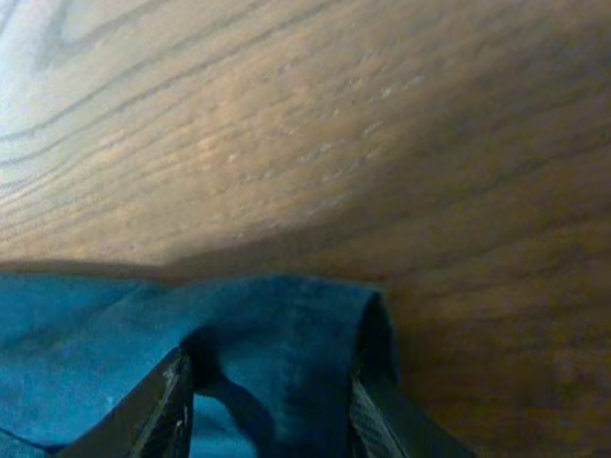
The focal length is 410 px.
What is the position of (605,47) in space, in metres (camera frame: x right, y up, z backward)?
(0.051, 0.031, -0.075)

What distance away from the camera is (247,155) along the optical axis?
0.376ft

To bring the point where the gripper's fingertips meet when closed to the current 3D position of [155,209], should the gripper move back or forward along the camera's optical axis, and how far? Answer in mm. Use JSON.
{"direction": "forward", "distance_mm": 40}

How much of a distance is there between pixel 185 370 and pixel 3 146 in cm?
18.5

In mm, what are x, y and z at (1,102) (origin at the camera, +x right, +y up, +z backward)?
(-157, 66, -196)

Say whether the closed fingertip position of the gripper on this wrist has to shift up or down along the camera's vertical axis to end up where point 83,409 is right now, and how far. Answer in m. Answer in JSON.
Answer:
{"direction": "down", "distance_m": 0.022}

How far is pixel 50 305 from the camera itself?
0.150 metres

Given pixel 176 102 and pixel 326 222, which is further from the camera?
pixel 176 102

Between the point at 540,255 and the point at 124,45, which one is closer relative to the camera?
the point at 540,255

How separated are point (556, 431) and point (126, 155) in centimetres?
14.1

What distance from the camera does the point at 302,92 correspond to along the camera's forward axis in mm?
106

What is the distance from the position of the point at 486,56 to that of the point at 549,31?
10mm

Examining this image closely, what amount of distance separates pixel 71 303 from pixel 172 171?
0.216ft

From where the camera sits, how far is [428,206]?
9.0cm

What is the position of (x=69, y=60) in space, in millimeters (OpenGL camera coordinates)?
(-99, 71, -163)

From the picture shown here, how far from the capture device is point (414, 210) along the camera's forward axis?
9.2cm

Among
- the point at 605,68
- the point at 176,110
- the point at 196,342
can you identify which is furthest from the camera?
the point at 176,110

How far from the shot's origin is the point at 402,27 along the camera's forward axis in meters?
0.093

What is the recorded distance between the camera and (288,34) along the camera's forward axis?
4.25 inches

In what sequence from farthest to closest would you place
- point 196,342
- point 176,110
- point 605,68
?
point 176,110, point 196,342, point 605,68

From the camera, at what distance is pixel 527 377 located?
8.1 cm

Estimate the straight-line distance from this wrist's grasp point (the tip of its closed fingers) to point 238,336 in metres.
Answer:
0.011

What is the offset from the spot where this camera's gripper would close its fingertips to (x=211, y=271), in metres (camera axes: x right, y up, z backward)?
(-0.018, 0.022, -0.027)

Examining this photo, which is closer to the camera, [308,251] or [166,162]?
[308,251]

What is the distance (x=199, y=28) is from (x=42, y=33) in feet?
0.339

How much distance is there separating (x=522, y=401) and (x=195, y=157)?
10.2 cm

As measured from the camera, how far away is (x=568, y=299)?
0.078m
